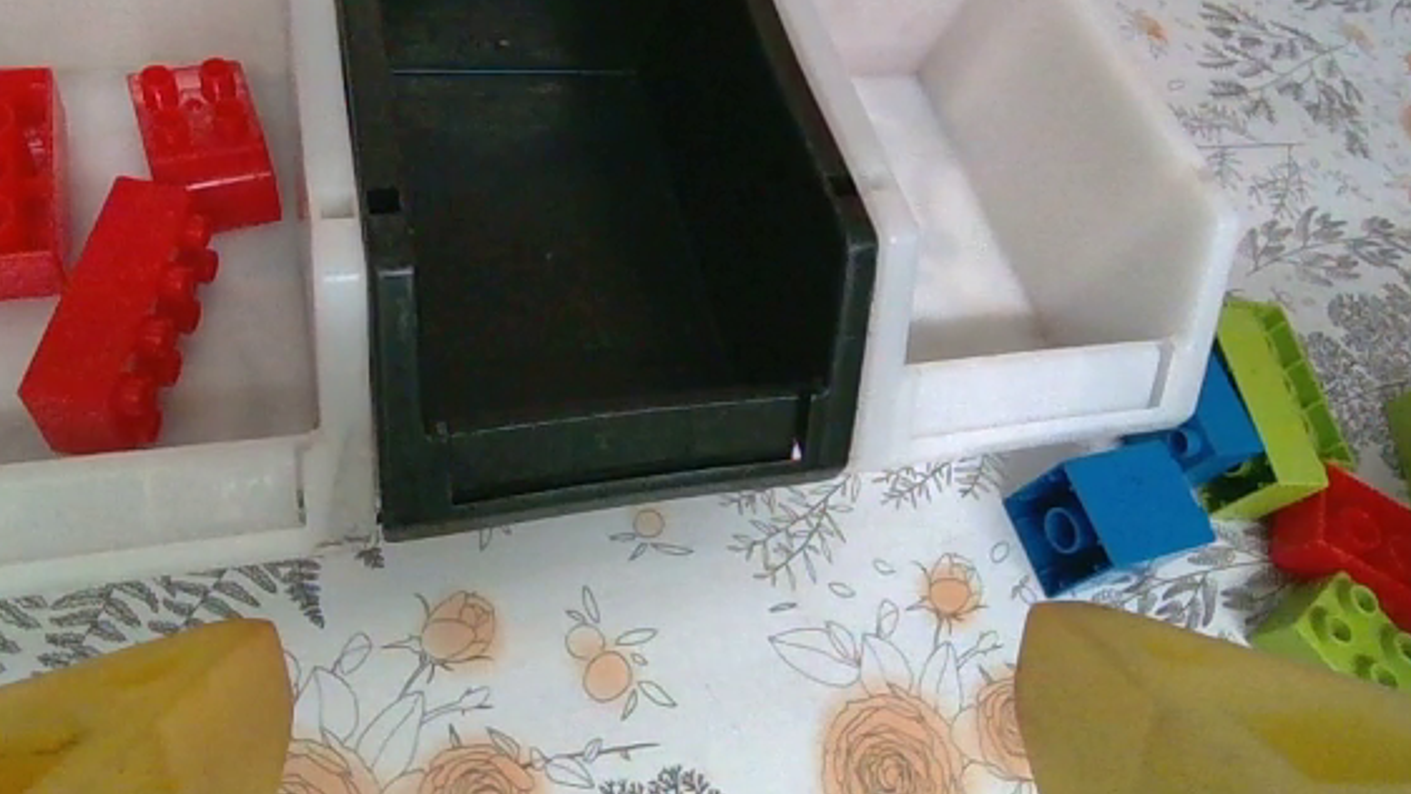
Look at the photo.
Of the black bin @ (x=616, y=227) and the small blue lego @ (x=1118, y=508), which is smaller once you account for perspective?
Answer: The small blue lego.
Would the white bin @ (x=1053, y=219) have to shift to the right or to the left to be centred horizontally in the shot?
Answer: Left.
To be at the red lego @ (x=104, y=363), must the white bin @ (x=1053, y=219) go farther from the camera or closer to it?
Answer: Closer.
From the camera's view, to reach the red lego @ (x=104, y=363), which way must the white bin @ (x=1053, y=219) travel horizontally?
Answer: Left.
Imagine sliding the red lego @ (x=104, y=363) to where the small blue lego @ (x=1118, y=508) is: how far left/right, up/down and forward/back does it go, by the camera's axes? Measure in mm. Roughly is fine.
Answer: Right: 256 mm, down: 44 mm and forward: 49 mm.
The white bin @ (x=1053, y=219) needs to end up where the black bin @ (x=616, y=227) is; how far left/right, up/down and forward/back should it go by the camera's axes? Measure in mm. Roughly is fine.
Answer: Left: 149 mm, down: 4 mm and back: 17 mm.
